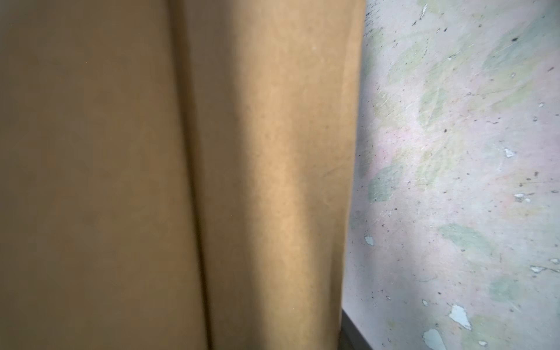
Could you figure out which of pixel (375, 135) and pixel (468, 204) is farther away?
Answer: Pixel (375, 135).
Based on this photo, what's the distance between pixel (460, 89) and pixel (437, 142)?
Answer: Approximately 43 millimetres.
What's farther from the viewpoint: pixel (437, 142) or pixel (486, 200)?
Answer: Pixel (437, 142).
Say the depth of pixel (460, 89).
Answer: Approximately 172 millimetres.
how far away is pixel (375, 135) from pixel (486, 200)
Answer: Approximately 117 millimetres.
